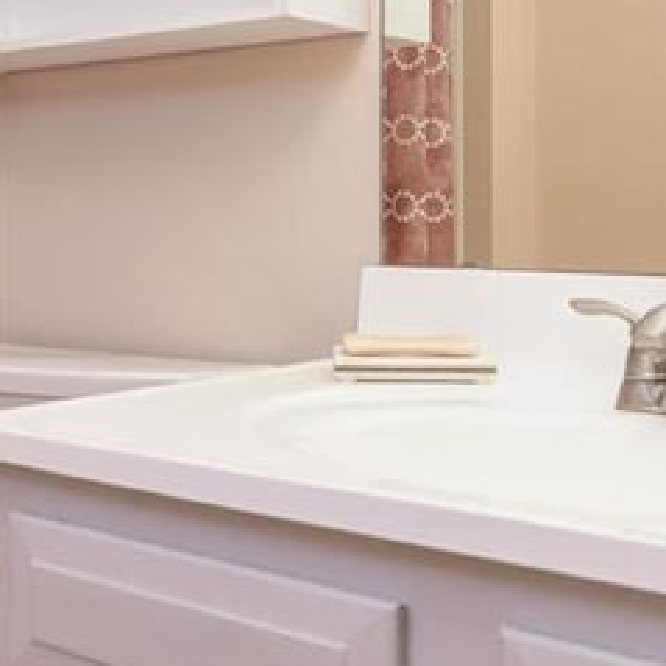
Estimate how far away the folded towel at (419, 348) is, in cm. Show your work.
Opposite edges: (337, 346), (482, 351)
True size ≈ 14.4 cm
Size in pixels = √((482 − 337)² + (351 − 346)²) = 145 px
Focal length ≈ 1240 px
Depth = focal length × true size / size in pixels = 1240 × 14.4 / 145 = 123.1 cm
